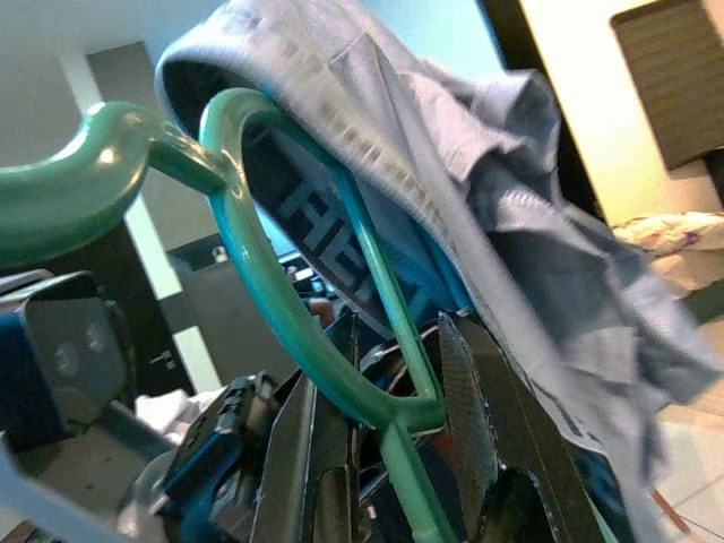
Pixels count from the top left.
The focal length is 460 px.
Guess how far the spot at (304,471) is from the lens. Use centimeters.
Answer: about 6.7cm
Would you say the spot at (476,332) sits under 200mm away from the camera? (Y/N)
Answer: Y
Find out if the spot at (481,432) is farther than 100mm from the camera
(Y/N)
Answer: N
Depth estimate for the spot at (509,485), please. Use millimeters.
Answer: about 63mm
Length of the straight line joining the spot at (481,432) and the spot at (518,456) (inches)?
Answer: about 0.3in
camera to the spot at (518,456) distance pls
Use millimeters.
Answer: about 64mm
